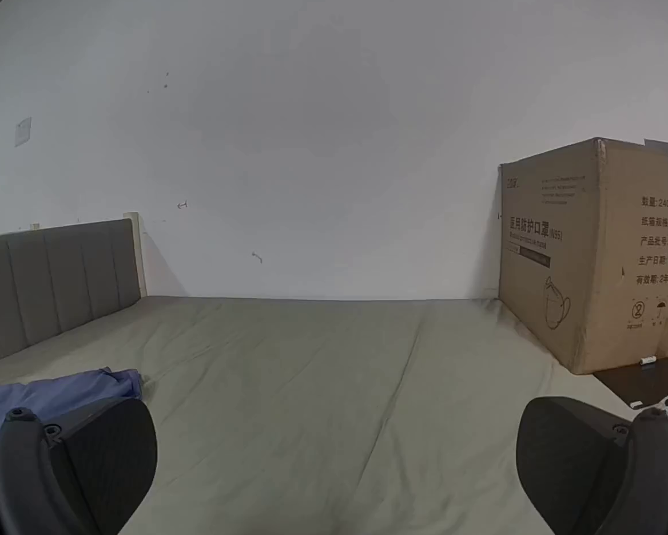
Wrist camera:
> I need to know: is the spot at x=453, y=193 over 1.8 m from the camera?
No.
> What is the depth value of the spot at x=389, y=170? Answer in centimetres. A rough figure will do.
Roughly 113 cm.
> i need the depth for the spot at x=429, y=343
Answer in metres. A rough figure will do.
Looks like 0.80 m.
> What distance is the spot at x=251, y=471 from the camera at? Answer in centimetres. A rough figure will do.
Close to 40 cm.
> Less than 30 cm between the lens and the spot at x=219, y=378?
No.
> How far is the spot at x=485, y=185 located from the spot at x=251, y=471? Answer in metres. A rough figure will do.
Looks like 1.12 m.
